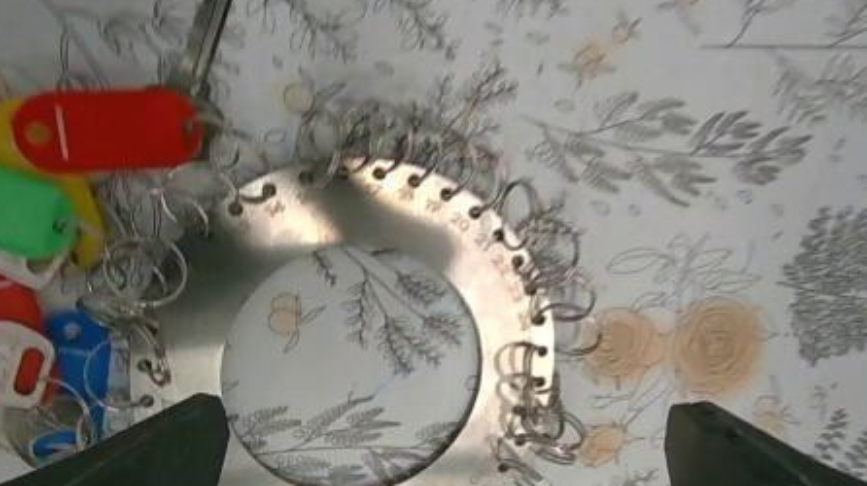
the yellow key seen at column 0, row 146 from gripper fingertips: 0.150 m
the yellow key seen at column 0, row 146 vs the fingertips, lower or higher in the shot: higher
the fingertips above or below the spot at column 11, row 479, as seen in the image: above
